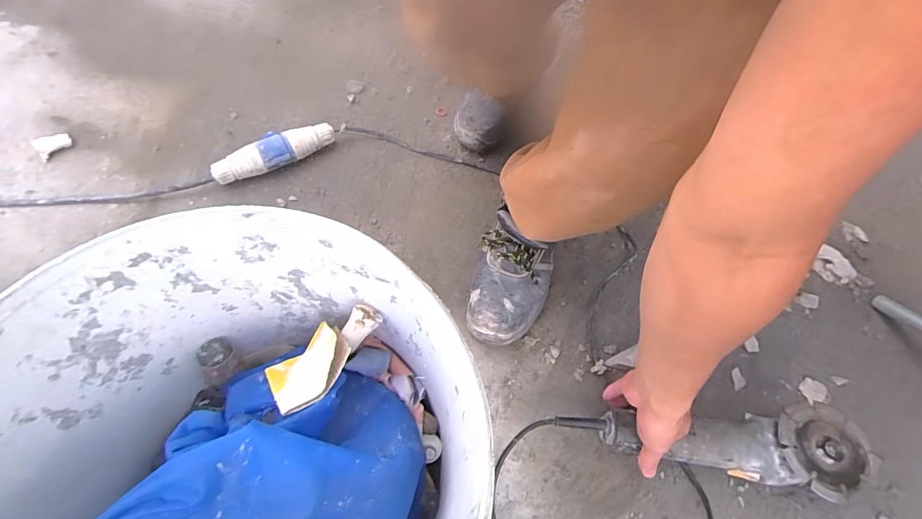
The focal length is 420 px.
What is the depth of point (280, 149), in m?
0.69
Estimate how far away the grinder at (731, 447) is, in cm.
51.5
